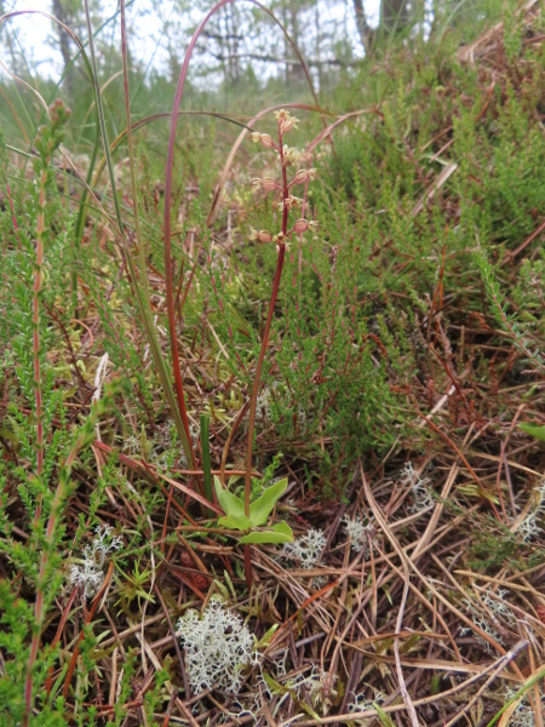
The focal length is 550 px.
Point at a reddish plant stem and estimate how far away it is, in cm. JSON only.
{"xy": [259, 365], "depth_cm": 12.8}
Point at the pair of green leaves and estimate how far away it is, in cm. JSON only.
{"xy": [254, 514], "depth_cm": 14.1}
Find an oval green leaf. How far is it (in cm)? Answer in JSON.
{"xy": [267, 503], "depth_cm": 14.2}
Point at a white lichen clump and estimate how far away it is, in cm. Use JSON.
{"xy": [216, 648], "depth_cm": 13.2}
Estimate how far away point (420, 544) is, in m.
0.16
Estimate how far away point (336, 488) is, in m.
0.17
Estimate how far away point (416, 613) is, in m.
0.15
